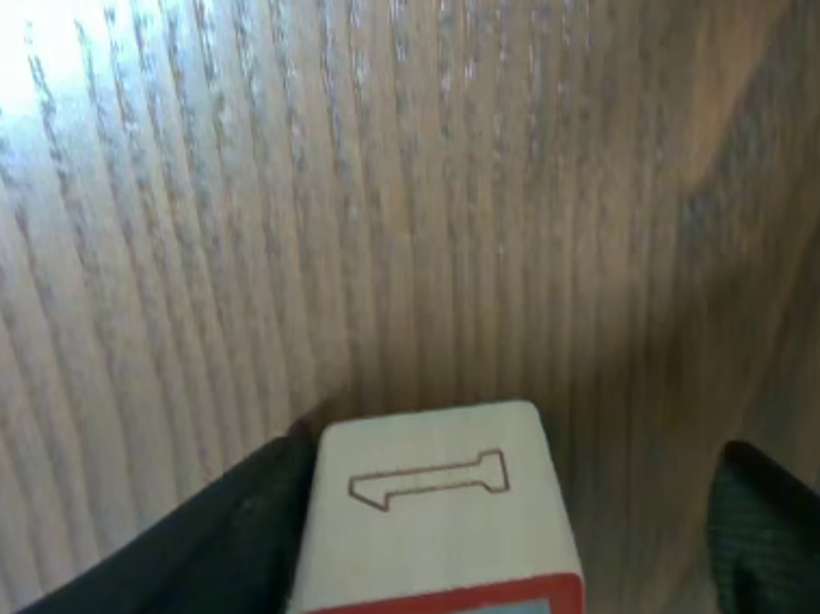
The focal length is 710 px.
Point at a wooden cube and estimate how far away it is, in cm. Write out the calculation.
Position in the image: (440, 530)
Edge pixels: (310, 509), (563, 509)
Size in pixels = 563 − 310 = 253 px
Physical size ≈ 2.9 cm
Depth = focal length × physical size / size in pixels = 710 × 2.9 / 253 = 8.1 cm
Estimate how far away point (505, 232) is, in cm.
8.9
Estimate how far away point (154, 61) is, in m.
0.076
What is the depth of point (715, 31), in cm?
8.3
